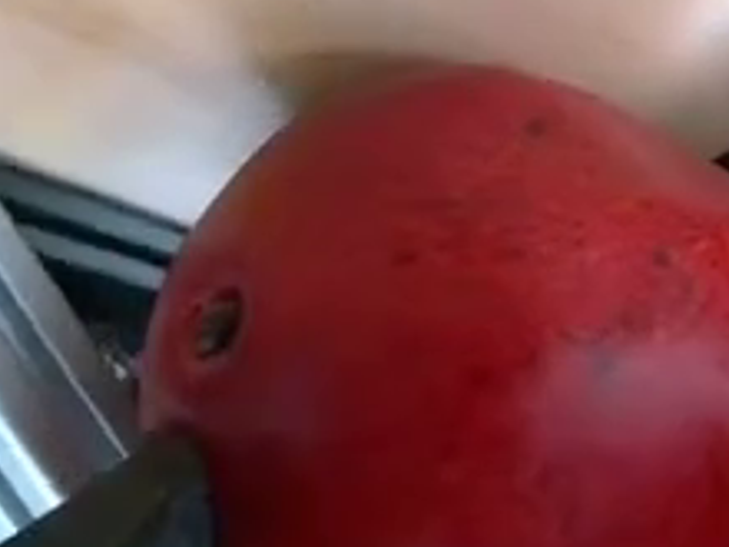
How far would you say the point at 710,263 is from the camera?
97 mm

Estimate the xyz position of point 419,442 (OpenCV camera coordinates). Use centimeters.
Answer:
(0.5, 1.5, 9.3)

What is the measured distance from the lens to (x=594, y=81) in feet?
0.442

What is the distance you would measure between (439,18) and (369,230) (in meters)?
0.035

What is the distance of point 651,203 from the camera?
0.099m

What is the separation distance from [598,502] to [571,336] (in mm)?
14

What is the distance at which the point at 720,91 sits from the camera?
0.139 metres

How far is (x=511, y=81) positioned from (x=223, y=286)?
1.47 inches

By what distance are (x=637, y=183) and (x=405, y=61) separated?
39 mm

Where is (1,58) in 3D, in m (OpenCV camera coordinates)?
(-0.042, -0.025, 0.126)

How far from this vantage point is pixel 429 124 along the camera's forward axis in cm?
10.5

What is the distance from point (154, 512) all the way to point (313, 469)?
0.016m

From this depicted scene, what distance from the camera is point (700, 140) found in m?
0.150

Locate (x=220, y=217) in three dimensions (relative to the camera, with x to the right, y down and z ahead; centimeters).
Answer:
(-1.5, -0.6, 11.2)

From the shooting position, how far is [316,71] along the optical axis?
0.131m

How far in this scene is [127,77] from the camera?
130 millimetres

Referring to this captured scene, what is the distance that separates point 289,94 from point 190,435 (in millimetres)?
49

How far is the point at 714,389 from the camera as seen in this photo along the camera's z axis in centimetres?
9.4
